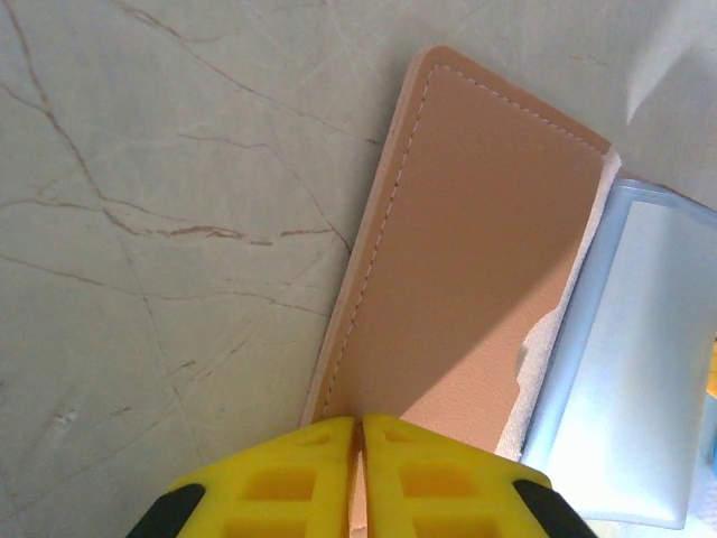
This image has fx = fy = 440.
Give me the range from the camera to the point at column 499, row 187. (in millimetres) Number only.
93
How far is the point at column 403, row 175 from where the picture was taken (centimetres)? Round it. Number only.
8
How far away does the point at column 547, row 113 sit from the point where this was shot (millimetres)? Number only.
94
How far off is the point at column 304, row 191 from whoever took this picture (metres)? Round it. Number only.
0.07
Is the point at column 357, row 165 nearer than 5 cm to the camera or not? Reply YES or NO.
NO
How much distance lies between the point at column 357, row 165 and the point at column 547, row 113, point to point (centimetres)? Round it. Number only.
5
